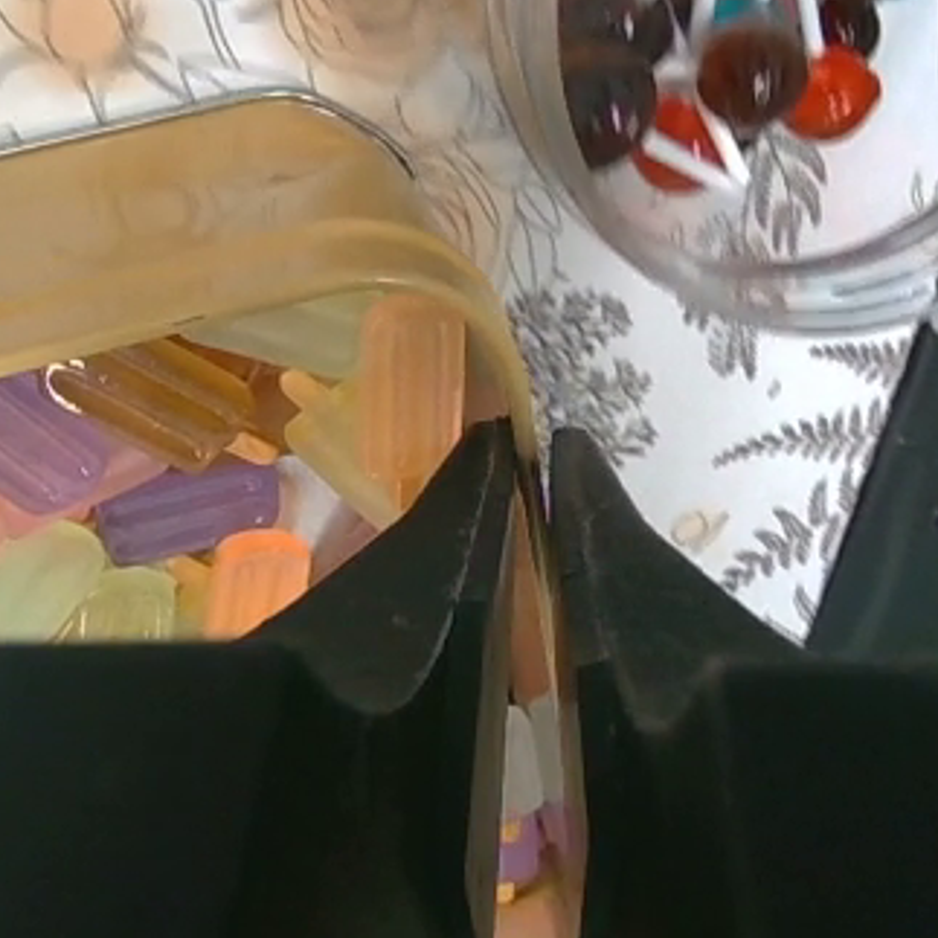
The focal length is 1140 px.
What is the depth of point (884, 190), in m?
0.203
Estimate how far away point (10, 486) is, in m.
0.167
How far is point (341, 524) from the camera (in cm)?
18.5
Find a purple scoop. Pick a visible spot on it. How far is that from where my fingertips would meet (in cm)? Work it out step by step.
Where the fingertips would meet: pixel (530, 450), depth ≈ 14.9 cm
Purple scoop: pixel (178, 512), depth ≈ 17.7 cm
Forward = object depth − fingertip depth = 17.7 − 14.9 = 2.8 cm
Right of the fingertips ≈ -5.5 cm
Down from the fingertips ≈ 1.3 cm
Straight-line distance = √(forward² + right² + down²) = √(2.8² + (-5.5)² + 1.3²) = 6.3 cm
